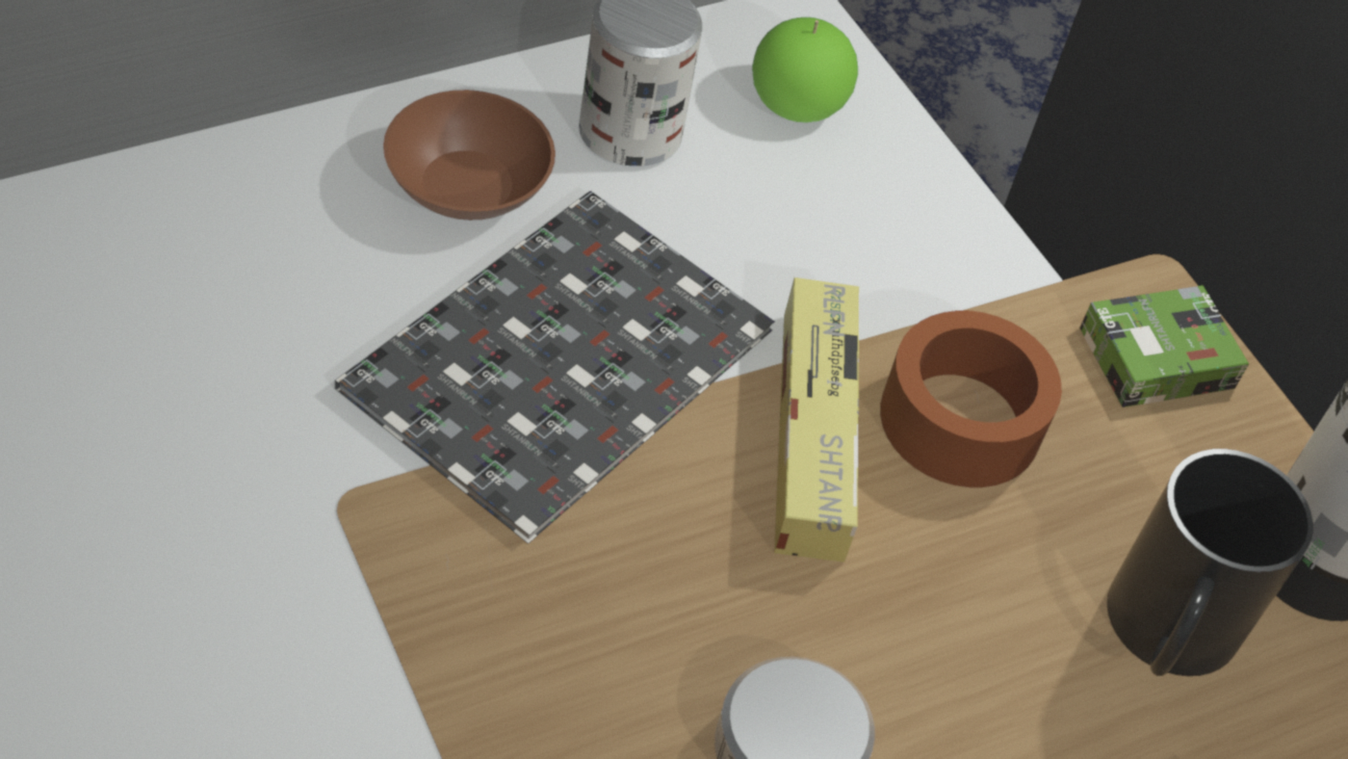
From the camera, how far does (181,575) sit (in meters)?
1.107

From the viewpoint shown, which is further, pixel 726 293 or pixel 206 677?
pixel 726 293

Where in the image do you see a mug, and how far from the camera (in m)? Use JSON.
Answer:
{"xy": [1197, 583], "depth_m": 1.077}

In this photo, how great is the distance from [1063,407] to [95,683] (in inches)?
24.65

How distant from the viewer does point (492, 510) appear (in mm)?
1160

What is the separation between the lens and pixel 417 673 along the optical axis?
3.564 ft

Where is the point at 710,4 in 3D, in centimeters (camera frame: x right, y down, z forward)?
(2.8, -28.6, 148.1)

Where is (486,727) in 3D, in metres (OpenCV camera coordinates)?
(-0.103, 0.192, 1.071)

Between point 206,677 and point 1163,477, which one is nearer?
point 206,677

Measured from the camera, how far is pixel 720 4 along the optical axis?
4.867ft

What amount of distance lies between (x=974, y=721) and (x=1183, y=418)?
0.947 feet

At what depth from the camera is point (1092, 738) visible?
1117 mm

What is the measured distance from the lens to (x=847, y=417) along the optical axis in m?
1.192

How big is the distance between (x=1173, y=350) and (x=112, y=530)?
0.680 m

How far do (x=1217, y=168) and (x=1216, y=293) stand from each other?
0.380 ft

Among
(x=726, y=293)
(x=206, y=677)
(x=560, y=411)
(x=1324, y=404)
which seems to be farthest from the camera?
(x=1324, y=404)

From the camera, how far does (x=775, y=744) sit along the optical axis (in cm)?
104.8

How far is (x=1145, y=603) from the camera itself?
1128 mm
